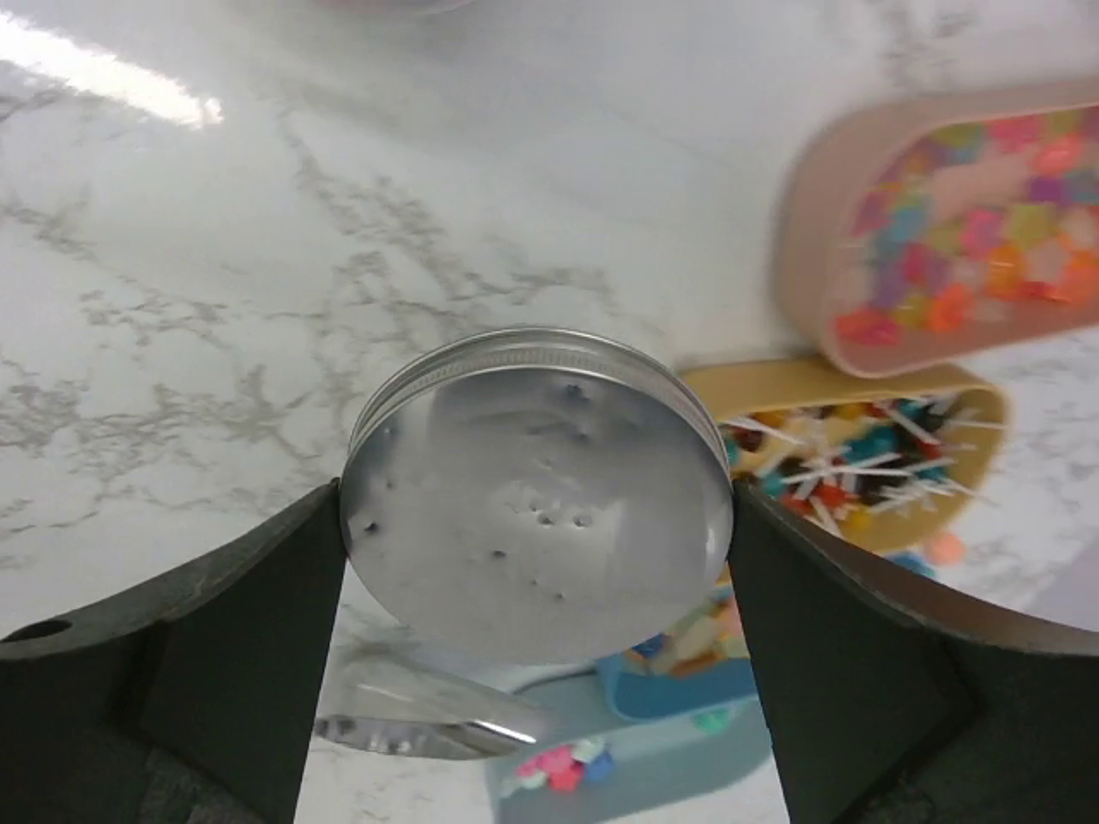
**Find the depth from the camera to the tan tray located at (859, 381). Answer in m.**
About 0.289 m

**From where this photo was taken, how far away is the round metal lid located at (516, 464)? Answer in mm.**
About 136 mm

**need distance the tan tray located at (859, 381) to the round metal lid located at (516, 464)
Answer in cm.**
About 21.0 cm

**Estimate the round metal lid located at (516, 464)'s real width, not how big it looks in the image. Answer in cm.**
About 8.1 cm

